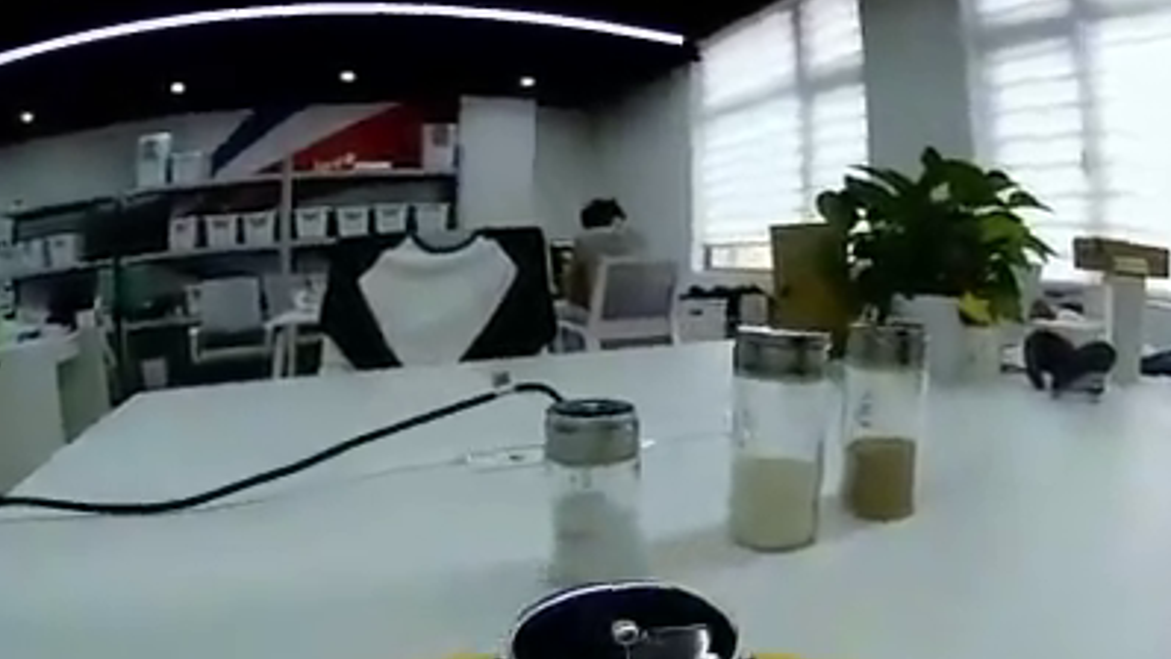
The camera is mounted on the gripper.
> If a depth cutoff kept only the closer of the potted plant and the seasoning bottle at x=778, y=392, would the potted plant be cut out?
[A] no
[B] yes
B
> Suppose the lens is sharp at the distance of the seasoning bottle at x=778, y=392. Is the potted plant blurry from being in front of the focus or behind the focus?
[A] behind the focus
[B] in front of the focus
A
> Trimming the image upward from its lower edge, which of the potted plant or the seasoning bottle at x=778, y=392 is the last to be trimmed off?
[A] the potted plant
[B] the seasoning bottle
A
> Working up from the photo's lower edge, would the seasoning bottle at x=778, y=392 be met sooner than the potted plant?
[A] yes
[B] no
A
